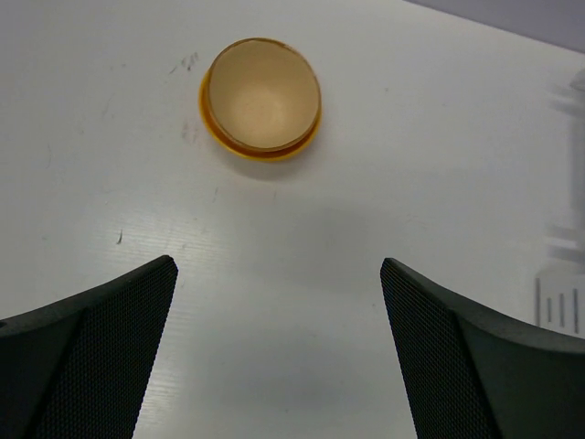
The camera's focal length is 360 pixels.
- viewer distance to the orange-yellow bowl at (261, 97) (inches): 15.5
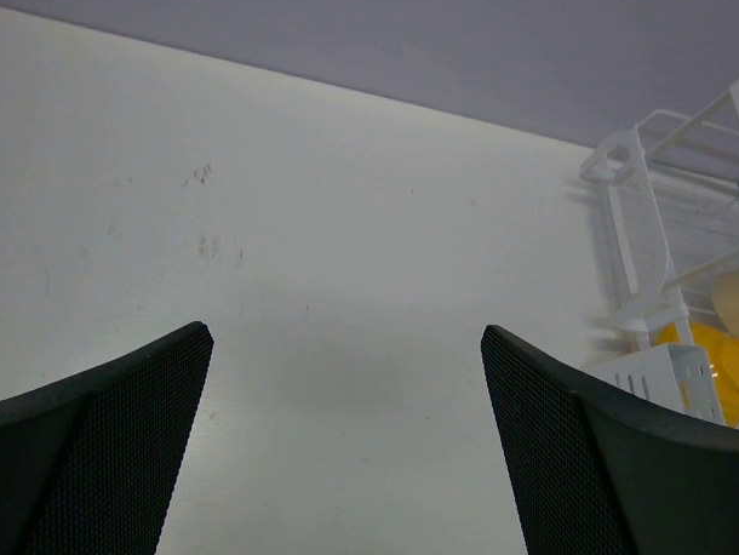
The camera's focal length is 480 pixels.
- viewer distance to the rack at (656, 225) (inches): 20.7
